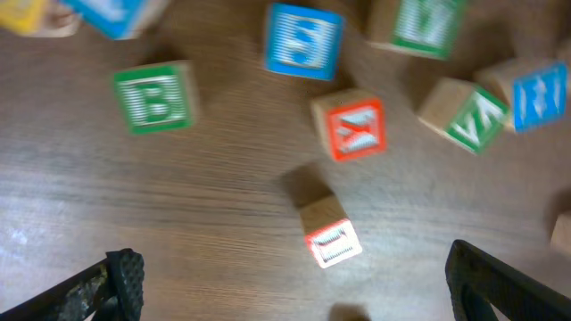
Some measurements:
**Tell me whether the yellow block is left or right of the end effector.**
left

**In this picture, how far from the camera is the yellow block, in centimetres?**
11.7 centimetres

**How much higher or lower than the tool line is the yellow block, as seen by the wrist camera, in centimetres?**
up: 7.4 centimetres

